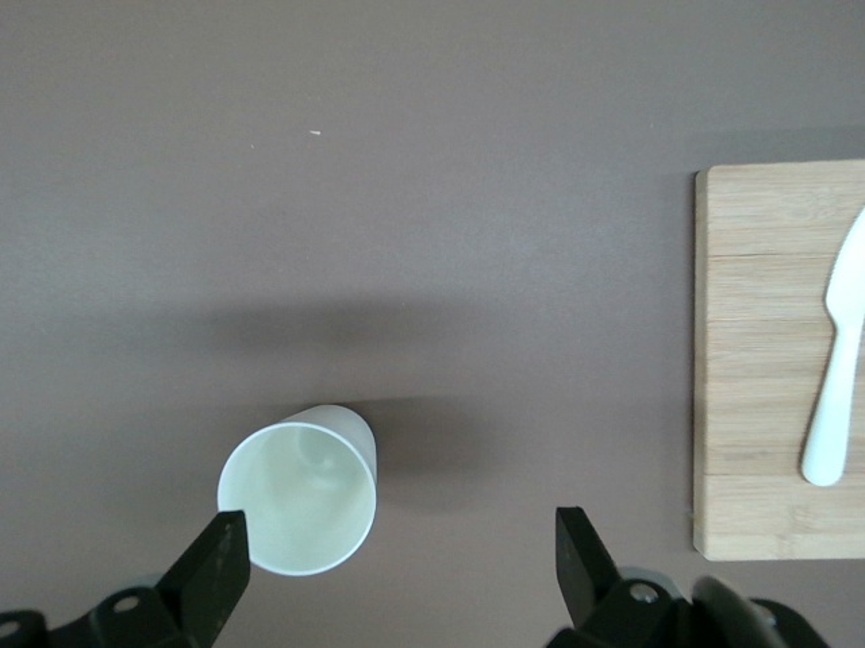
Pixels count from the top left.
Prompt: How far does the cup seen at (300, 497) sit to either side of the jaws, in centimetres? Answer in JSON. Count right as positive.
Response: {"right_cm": -6.6}

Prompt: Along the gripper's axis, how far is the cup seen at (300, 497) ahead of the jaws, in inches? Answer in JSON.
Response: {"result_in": 5.2}

